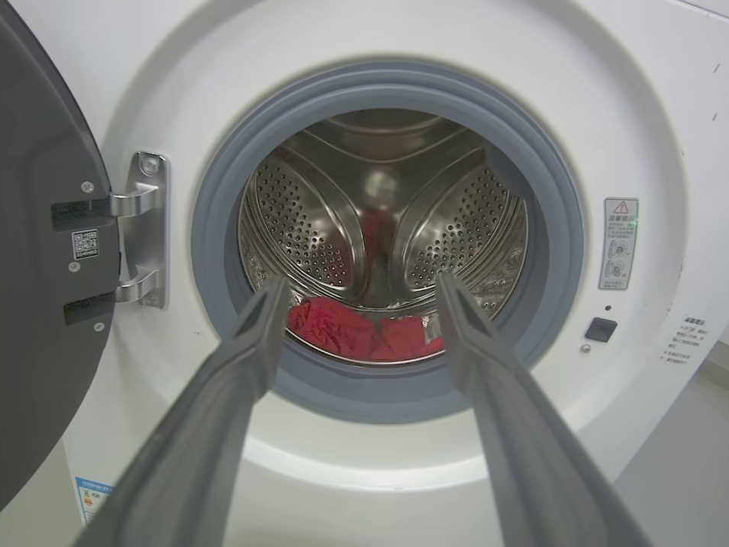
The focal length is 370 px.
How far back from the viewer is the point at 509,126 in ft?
0.890

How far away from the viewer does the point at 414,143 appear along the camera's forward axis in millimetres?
626

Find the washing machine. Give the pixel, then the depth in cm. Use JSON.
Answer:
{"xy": [645, 115], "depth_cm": 25.4}

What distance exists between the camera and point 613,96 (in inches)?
10.04

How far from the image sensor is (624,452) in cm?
37.9

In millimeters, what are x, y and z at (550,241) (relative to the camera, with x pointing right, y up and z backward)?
(154, 26, -308)

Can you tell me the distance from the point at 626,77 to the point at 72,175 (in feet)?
1.226

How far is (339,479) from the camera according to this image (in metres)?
0.425

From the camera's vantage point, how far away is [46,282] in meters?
0.249

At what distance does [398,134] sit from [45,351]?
534 mm

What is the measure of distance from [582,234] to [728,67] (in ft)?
0.472

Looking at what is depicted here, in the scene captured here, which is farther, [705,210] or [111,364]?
[111,364]

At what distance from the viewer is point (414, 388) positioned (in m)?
0.413

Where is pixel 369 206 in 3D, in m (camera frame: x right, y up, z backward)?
(0.009, 0.125, -0.694)

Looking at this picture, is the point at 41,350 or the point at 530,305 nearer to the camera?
the point at 41,350

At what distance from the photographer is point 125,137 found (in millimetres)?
285

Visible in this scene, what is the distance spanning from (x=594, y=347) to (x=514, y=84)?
24.9 centimetres

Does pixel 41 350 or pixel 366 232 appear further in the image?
pixel 366 232
